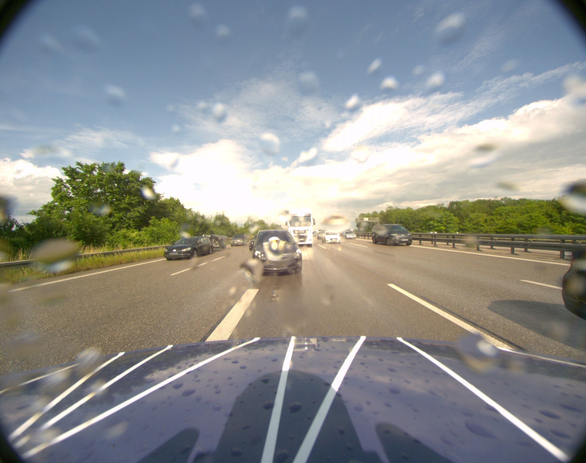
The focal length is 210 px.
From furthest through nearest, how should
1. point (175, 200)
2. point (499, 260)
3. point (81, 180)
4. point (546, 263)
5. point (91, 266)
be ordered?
point (175, 200) > point (81, 180) > point (91, 266) > point (499, 260) > point (546, 263)

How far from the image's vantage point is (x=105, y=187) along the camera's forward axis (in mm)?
21019

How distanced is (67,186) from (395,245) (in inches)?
1263

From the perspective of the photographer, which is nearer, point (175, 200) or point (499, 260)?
point (499, 260)

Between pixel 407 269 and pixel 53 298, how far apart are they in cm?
1152

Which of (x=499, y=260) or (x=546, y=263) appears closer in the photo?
(x=546, y=263)

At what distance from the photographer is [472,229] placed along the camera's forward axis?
187ft

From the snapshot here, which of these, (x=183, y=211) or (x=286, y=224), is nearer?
(x=286, y=224)

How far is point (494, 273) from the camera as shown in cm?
701

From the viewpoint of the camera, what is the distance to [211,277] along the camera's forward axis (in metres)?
7.81

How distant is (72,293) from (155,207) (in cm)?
2441

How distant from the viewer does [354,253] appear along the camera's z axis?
46.4 feet

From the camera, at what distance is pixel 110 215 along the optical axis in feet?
77.3

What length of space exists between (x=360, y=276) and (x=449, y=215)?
70081 millimetres

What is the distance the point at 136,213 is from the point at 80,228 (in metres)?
9.51

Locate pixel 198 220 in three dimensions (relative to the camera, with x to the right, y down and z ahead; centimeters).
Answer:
(-1346, -184, 2885)

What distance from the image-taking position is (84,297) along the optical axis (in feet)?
18.9

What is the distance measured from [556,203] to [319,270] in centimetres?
7093

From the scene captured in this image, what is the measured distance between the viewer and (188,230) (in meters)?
27.8

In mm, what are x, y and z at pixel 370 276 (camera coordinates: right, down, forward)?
(2667, 1467, 7157)

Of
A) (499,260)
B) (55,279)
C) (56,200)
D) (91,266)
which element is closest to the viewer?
(55,279)

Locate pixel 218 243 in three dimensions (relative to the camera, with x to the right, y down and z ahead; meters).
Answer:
(-6.41, 0.84, 17.45)

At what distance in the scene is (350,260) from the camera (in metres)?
10.9
